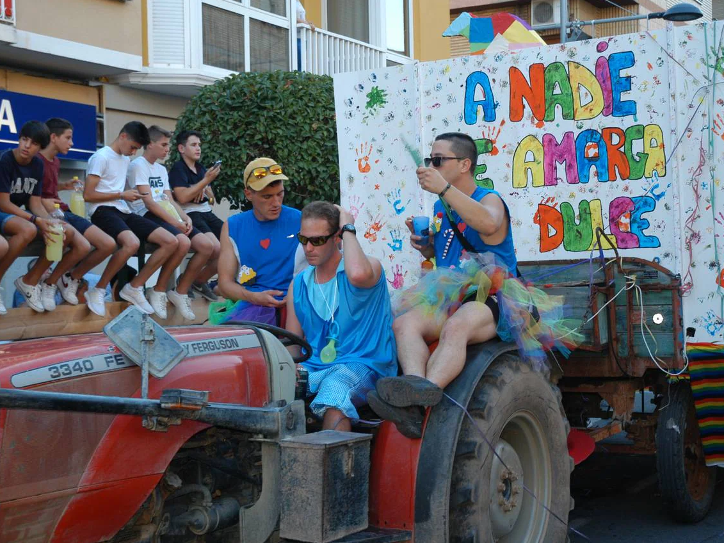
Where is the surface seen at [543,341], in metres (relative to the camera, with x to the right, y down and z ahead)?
(0.86, 0.33, 4.49)

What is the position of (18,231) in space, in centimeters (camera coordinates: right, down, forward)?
(-246, -29, 671)

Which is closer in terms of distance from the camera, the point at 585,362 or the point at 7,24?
the point at 585,362

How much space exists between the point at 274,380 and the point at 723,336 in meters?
3.04

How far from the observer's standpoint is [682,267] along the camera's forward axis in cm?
564

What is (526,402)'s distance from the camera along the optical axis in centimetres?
421

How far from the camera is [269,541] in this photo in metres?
3.33

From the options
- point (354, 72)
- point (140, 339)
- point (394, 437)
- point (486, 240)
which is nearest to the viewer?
point (140, 339)

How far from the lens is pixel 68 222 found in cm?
723

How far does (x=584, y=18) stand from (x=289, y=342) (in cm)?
2389

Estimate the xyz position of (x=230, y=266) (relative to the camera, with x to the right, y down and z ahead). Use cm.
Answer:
(-75, -3, 534)

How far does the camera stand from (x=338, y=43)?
16.4 metres

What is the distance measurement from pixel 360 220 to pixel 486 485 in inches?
136

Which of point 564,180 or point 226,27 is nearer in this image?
point 564,180

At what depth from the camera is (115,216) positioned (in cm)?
766

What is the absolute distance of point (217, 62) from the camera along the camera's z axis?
1414cm

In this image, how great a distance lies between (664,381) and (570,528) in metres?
1.05

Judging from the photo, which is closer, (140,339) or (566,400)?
(140,339)

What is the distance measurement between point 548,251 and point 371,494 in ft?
9.93

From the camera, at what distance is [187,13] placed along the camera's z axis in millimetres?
13361

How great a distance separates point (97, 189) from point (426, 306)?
4.37 m

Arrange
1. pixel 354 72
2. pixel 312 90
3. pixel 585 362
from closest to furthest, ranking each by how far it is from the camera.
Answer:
pixel 585 362, pixel 354 72, pixel 312 90

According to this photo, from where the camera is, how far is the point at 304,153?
32.7 ft
